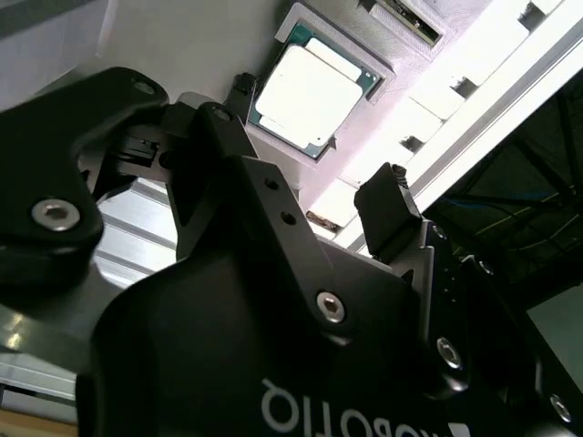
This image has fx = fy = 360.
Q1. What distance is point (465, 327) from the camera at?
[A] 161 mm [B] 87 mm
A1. [B] 87 mm

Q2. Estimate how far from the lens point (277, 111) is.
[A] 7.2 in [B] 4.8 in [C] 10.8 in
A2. [A] 7.2 in

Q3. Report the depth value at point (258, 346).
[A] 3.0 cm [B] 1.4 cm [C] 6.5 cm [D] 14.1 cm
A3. [C] 6.5 cm

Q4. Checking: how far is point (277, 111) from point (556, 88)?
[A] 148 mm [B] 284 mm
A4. [A] 148 mm

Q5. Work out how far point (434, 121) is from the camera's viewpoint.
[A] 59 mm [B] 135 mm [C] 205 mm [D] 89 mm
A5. [C] 205 mm

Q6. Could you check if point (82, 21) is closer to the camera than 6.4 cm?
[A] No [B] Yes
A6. [A] No

